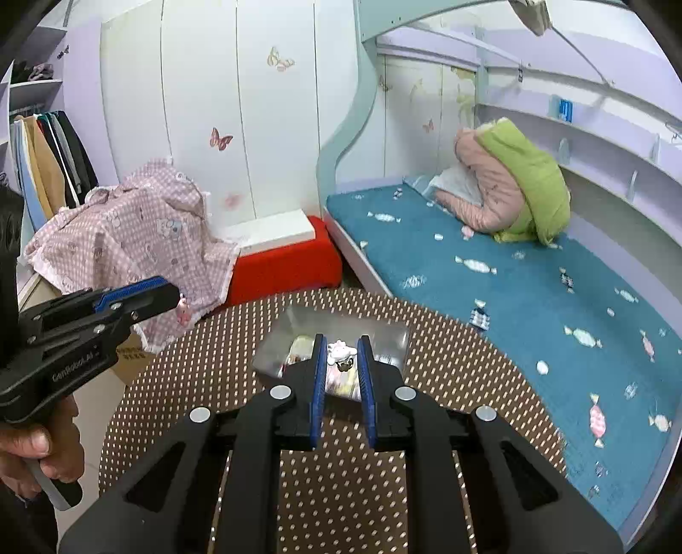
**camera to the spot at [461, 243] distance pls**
40.6 inches

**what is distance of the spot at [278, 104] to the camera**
43.0 inches

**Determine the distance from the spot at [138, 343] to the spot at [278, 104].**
49.4 inches

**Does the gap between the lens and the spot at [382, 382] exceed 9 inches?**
No

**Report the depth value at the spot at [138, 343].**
29.8 inches

